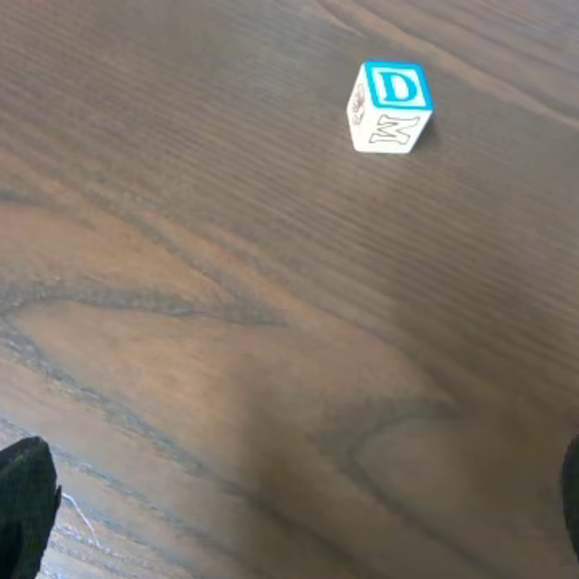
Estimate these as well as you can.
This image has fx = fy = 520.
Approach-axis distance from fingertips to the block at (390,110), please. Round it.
The block at (390,110) is 7 in ahead.
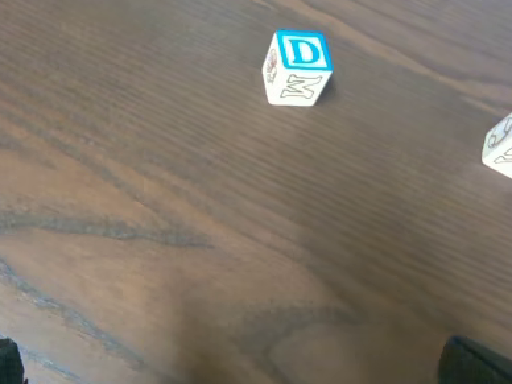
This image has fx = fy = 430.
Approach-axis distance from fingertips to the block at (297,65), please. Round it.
The block at (297,65) is 7 in ahead.
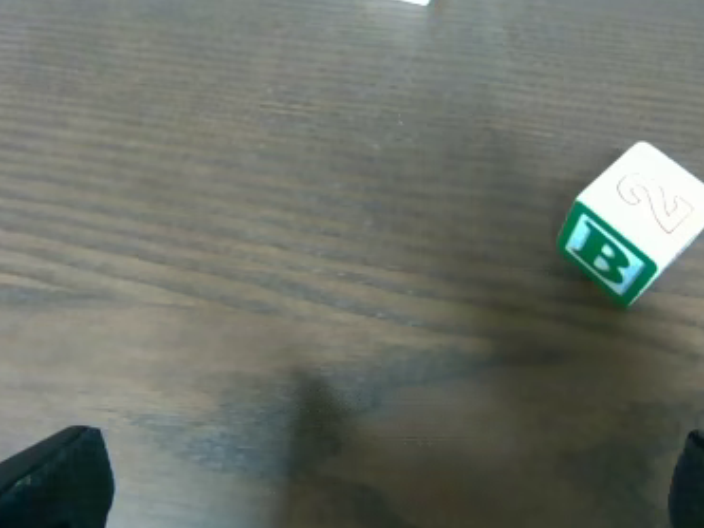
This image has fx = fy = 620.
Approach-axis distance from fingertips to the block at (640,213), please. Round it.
The block at (640,213) is 3 in ahead.
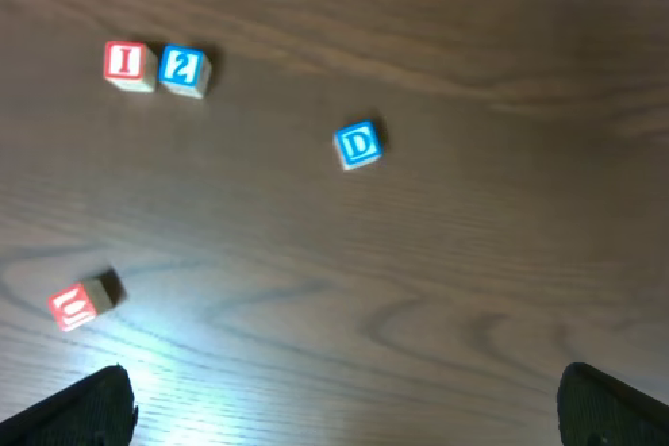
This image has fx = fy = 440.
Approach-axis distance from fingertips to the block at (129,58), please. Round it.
The block at (129,58) is 12 in ahead.
